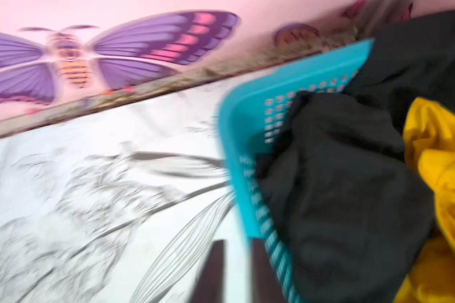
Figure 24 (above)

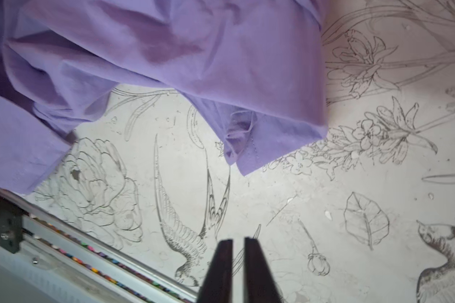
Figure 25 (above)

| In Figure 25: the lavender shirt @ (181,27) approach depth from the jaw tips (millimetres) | 127 |
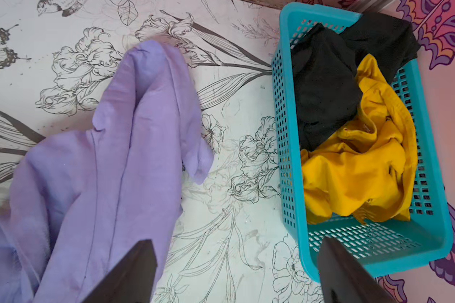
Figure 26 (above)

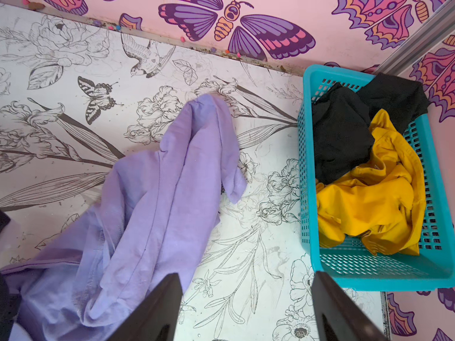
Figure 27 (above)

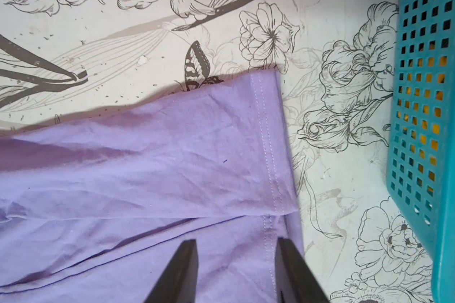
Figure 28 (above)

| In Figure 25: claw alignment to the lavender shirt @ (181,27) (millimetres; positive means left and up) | +43, +62 |
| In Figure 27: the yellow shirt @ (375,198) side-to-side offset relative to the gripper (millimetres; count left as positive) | -202 |
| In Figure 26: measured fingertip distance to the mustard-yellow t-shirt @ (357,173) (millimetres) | 291 |
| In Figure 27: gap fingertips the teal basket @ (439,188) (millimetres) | 428 |
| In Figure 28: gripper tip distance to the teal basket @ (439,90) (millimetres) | 163 |
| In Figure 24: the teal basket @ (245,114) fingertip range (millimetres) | 130 |
